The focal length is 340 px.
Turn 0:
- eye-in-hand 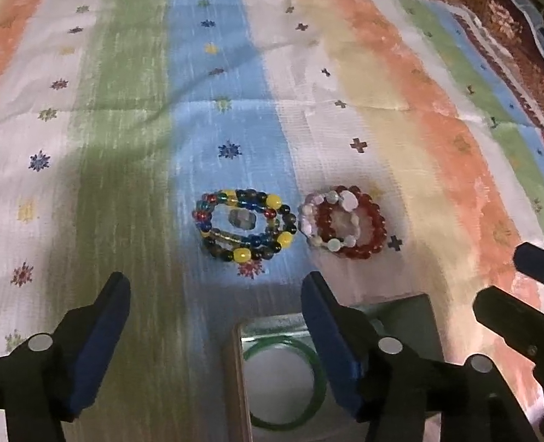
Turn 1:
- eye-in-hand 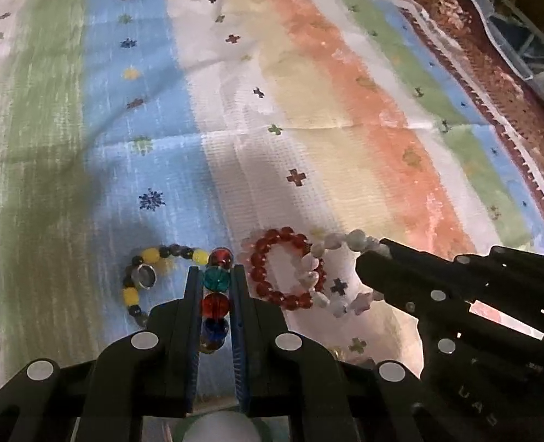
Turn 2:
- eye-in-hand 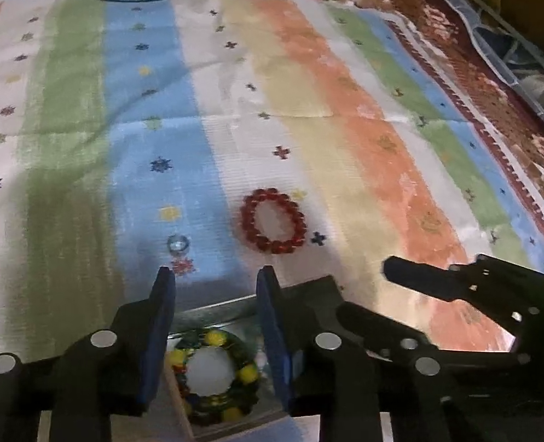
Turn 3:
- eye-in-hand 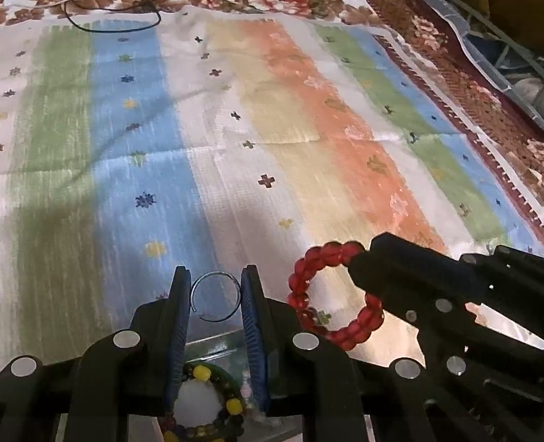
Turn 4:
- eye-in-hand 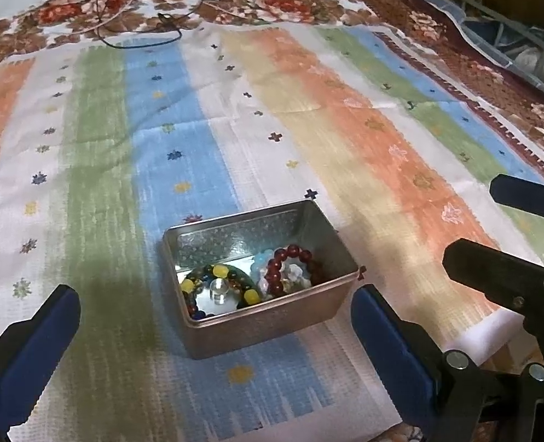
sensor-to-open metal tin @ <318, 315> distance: 28.0 centimetres
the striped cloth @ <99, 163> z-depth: 39.3 centimetres
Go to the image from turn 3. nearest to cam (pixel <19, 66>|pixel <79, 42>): pixel <19, 66>
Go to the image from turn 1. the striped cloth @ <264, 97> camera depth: 37.2 centimetres
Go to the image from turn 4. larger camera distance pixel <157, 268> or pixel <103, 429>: pixel <157, 268>
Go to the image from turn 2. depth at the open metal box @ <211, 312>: 24.2 centimetres
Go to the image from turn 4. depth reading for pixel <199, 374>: 24.8 centimetres
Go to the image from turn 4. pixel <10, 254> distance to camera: 28.0 centimetres
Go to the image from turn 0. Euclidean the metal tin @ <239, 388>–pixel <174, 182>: 18.6 centimetres
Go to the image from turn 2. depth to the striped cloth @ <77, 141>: 31.7 centimetres
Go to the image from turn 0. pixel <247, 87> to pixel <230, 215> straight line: 16.2 centimetres
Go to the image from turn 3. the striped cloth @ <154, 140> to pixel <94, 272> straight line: 18.4 centimetres
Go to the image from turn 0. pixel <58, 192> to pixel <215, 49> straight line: 26.5 centimetres
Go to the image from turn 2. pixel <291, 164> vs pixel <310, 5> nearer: pixel <291, 164>
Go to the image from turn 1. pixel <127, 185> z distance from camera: 27.6 centimetres
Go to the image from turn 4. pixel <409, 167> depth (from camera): 47.9 centimetres
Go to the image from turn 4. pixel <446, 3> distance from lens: 101.6 centimetres
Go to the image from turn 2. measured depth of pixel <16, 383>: 5.2 centimetres
